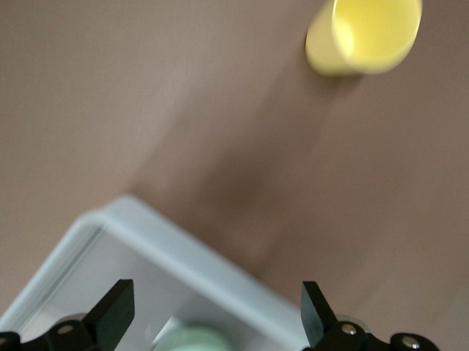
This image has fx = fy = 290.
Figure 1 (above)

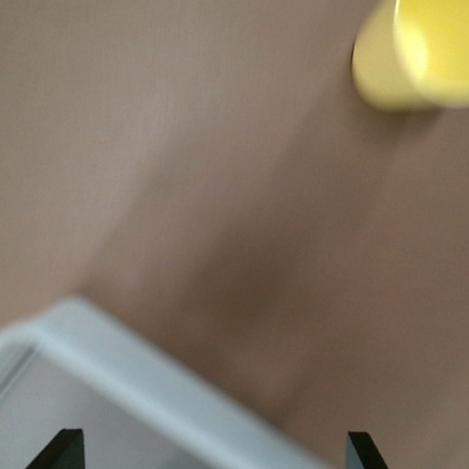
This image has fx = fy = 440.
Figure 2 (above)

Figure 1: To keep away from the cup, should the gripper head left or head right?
left
